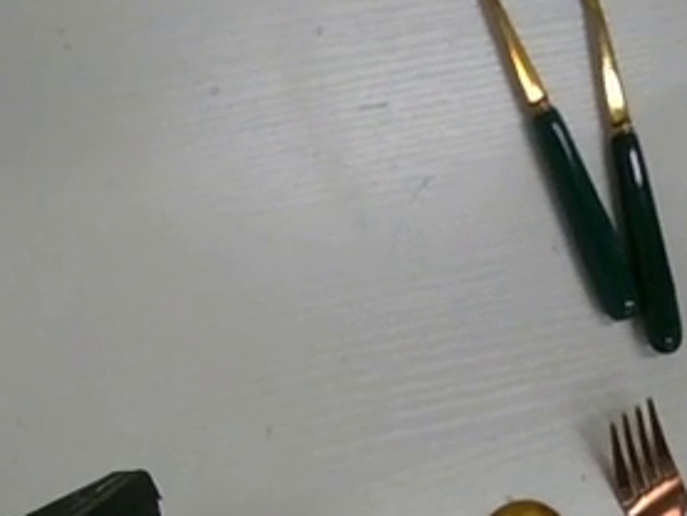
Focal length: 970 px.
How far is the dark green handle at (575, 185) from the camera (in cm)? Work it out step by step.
Real size ≈ 8.0 cm
Edge pixels: (545, 108), (626, 316)
Size in the image = √((626 - 545)² + (316 - 108)²) = 223 px
Distance = focal length · real size / size in the image = 970 · 8.0 / 223 = 34.8 cm
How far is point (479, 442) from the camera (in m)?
0.353
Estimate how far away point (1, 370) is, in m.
0.297
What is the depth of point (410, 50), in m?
0.329
